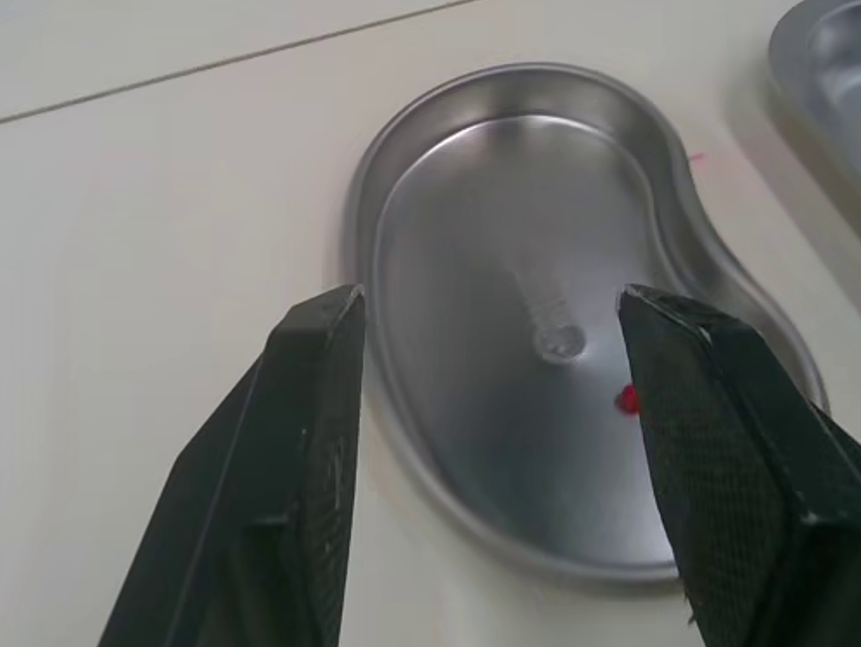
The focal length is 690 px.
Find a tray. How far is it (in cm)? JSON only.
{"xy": [526, 191], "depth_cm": 23.5}
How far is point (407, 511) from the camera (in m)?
0.175
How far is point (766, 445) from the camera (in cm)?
6.1
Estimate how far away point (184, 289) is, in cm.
22.3
